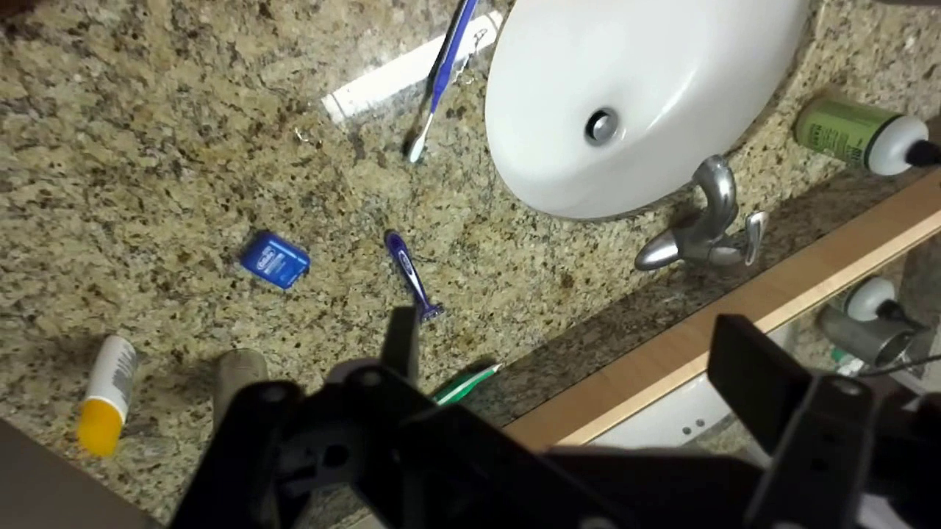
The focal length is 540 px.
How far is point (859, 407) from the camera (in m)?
0.108
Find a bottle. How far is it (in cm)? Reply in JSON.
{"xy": [112, 379], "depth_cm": 44.7}
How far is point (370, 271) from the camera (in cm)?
56.7
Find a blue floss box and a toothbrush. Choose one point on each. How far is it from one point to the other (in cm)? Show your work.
Blue floss box: pixel (276, 259), depth: about 49.9 cm
Toothbrush: pixel (444, 73), depth: about 48.9 cm
Difference across the image: about 23.0 cm
Depth difference = 49.9 - 48.9 = 1.0 cm
Distance = sqrt(difference across the image^2 + depth difference^2) = sqrt(23.0^2 + 1.0^2) = 23.0 cm
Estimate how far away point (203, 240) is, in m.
0.482
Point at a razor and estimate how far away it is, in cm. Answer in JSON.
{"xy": [412, 272], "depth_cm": 57.2}
